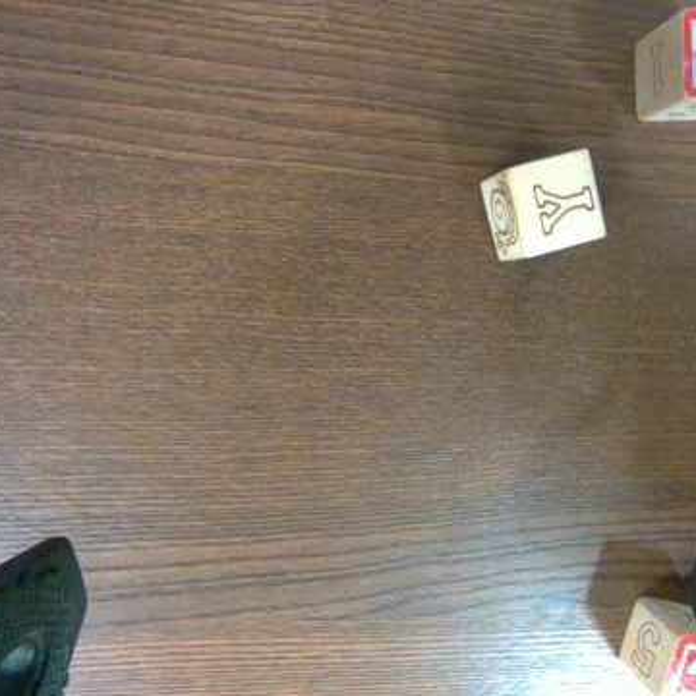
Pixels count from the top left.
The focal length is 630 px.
**The pale block at [542, 200], relative to the gripper: left side or right side?**
Right

**How far ahead of your fingertips is the pale block at [542, 200], counting only the way the gripper faces?**
About 137 mm

